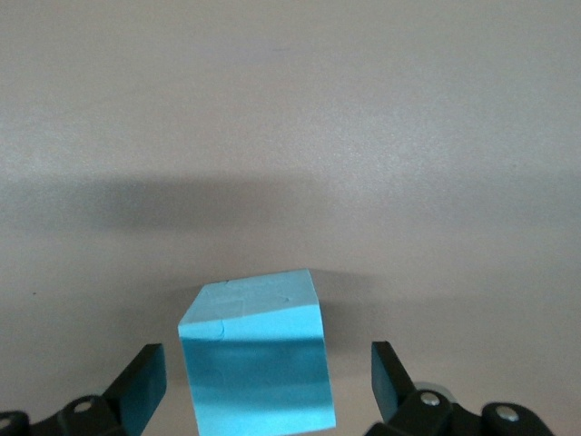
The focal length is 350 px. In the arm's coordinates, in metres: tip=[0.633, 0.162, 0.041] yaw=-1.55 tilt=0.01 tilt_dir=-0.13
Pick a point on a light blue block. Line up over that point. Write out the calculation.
Light blue block: at (251, 331)
Spot straight below the gripper: (269, 347)
Gap right in the image ≈ -0.007 m
Gap up in the image ≈ 0.013 m
Image right, in the arm's axes = (cos(yaw), sin(yaw)) = (cos(-1.55), sin(-1.55)) = (0.021, -1.000)
Image up, in the arm's axes = (-sin(yaw), cos(yaw)) = (1.000, 0.021)
Move = gap right · image right + gap up · image up = -0.007 · (0.021, -1.000) + 0.013 · (1.000, 0.021) = (0.013, 0.007) m
Goal = tip + move = (0.633, 0.162) + (0.013, 0.007) = (0.646, 0.169) m
Length of the move = √(0.013² + 0.007²) = 0.015 m
Lined up to begin with (within 0.02 m)? 0.015 < 0.02, so yes
